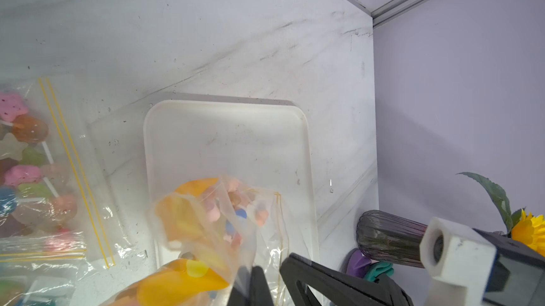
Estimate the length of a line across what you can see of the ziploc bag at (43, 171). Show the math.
Physical span ≈ 13.3 cm
Edge pixels: (43, 78), (43, 235)
Apparent span = 235 - 78 = 157 px
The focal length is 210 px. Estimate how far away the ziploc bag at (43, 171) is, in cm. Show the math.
Distance = focal length × physical span / apparent span = 210 × 13.3 / 157 = 17.8 cm
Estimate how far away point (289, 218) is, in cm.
35.9
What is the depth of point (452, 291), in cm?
12.8
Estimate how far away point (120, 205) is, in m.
0.229
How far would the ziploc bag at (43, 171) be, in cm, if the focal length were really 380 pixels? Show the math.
Distance = focal length × physical span / apparent span = 380 × 13.3 / 157 = 32.2 cm
